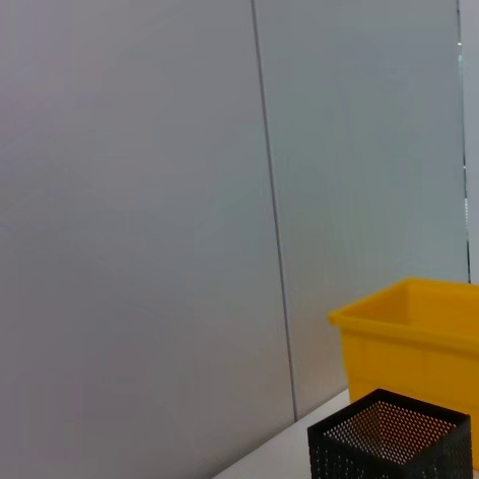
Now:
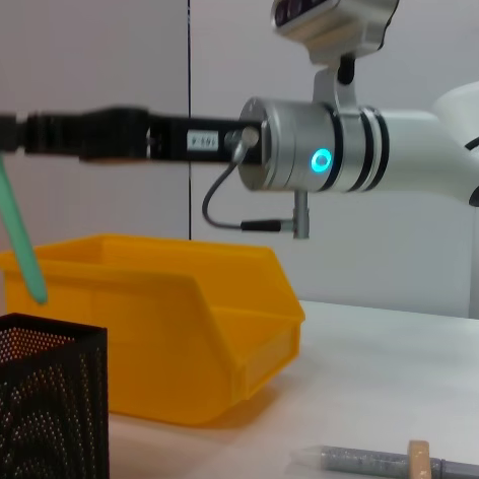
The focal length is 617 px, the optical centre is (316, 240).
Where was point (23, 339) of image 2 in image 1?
[388, 412]
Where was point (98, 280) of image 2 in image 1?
[430, 343]
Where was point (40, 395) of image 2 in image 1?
out of view
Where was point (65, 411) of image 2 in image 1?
out of view
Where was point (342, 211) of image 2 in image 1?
out of view
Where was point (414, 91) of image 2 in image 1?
out of view
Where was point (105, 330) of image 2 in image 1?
[468, 417]
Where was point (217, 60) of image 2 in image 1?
out of view
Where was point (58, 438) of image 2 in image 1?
out of view
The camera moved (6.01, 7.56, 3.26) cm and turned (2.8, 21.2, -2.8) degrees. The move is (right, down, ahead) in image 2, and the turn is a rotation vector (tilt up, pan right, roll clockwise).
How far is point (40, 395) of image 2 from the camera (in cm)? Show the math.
In image 1: out of view, so can't triangulate
Estimated depth ≈ 29.9 cm
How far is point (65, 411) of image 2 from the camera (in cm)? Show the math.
In image 1: out of view, so can't triangulate
Estimated depth ≈ 31.5 cm
